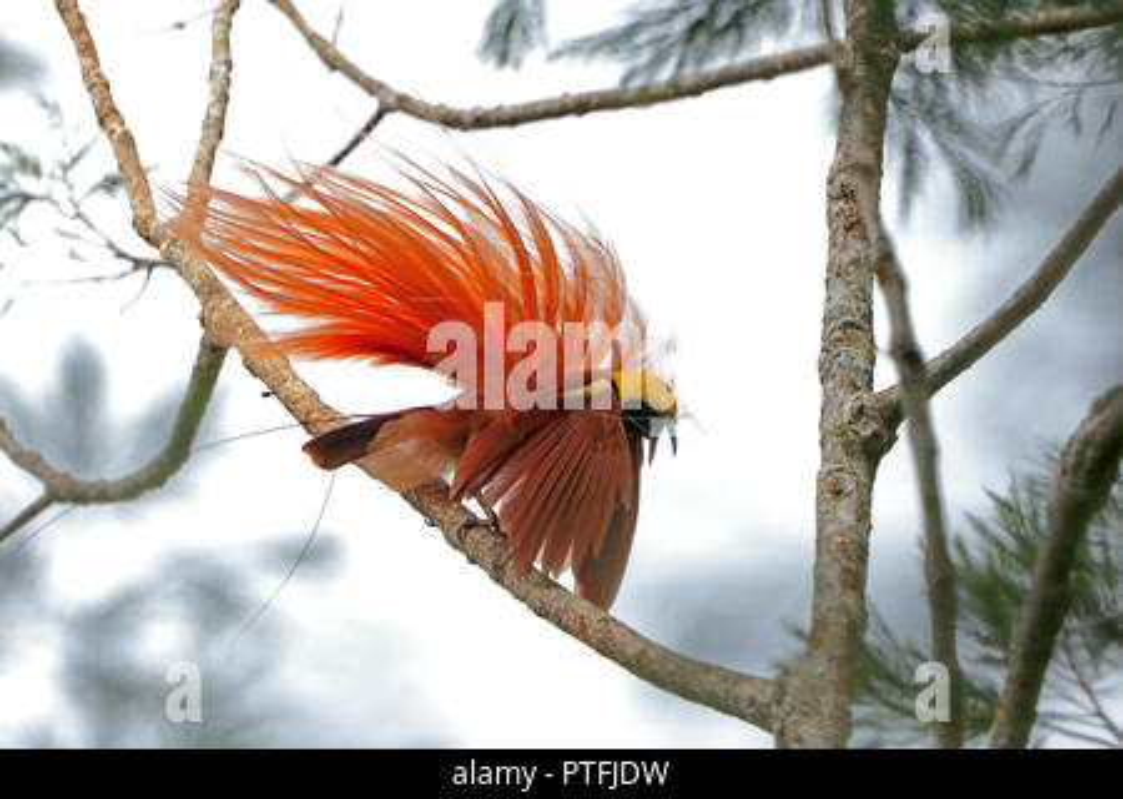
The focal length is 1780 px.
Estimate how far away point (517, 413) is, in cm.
229.2
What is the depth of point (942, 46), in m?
1.804
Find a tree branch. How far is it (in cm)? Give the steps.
Pixel: (922, 465)
Edges: (867, 186), (962, 745)
Size in the image = sqrt((962 - 867)^2 + (745 - 186)^2) = 567 px
Real size: about 50.0 cm
Depth = focal length * real size / size in the image = 1780 * 50.0 / 567 = 157.0 cm
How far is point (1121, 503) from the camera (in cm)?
158.4
